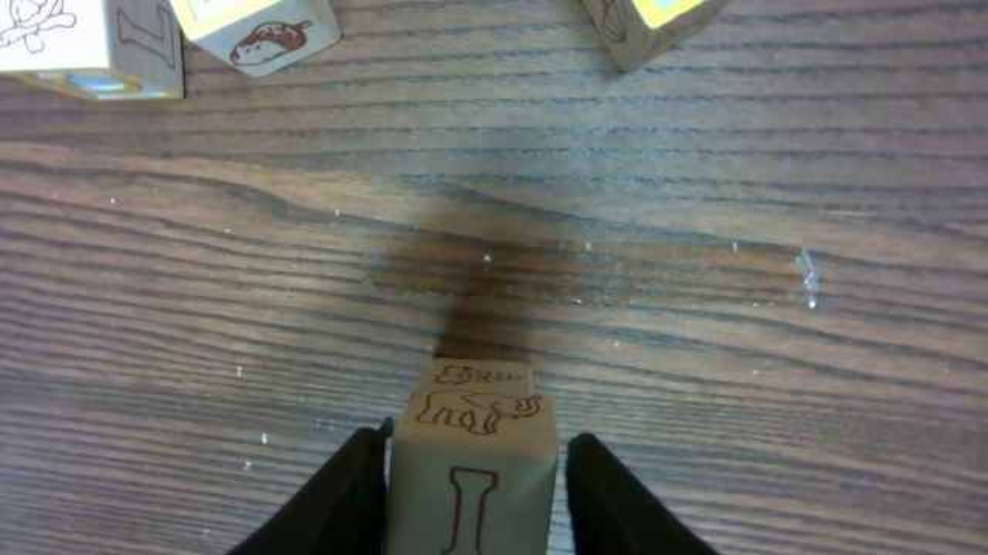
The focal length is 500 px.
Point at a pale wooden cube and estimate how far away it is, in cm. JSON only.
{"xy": [258, 33], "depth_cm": 12.5}
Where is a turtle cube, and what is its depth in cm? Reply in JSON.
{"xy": [94, 48], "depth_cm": 12.0}
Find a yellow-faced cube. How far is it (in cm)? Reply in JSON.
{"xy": [642, 25], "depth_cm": 11.3}
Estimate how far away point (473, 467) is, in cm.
8.8
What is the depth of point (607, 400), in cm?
14.9
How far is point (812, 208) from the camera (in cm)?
14.1
